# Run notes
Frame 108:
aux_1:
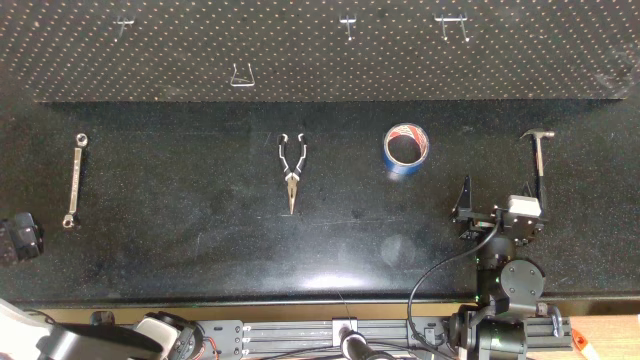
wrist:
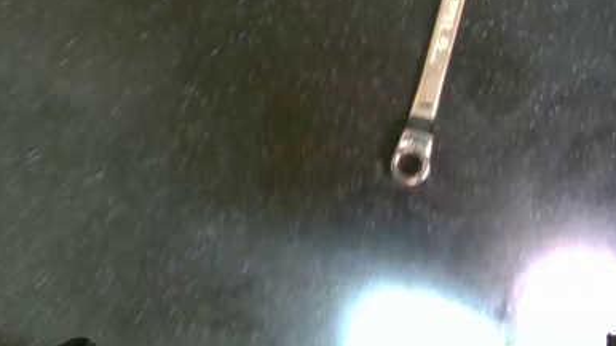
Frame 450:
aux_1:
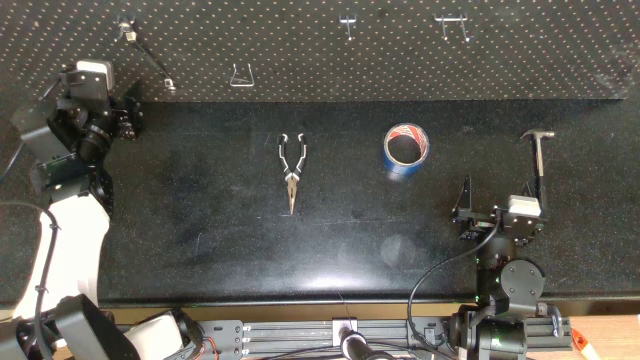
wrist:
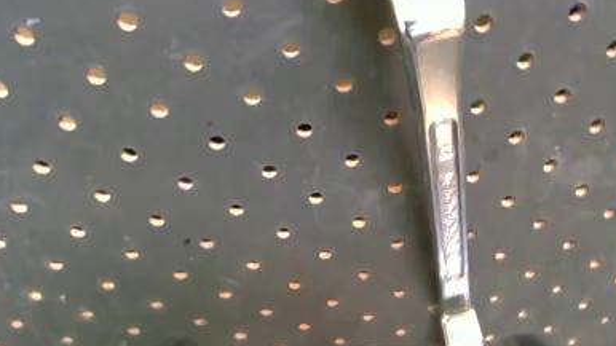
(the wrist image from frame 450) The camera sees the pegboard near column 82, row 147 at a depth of fifteen centimetres.
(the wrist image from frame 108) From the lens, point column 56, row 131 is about twenty-nine centimetres away.
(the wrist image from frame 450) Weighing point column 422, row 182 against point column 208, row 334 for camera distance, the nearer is point column 422, row 182.
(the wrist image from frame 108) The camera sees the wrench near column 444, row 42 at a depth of twenty-five centimetres.
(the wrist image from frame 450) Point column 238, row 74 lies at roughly fourteen centimetres from the camera.
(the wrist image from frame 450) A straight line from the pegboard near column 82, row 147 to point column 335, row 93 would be seven centimetres long.
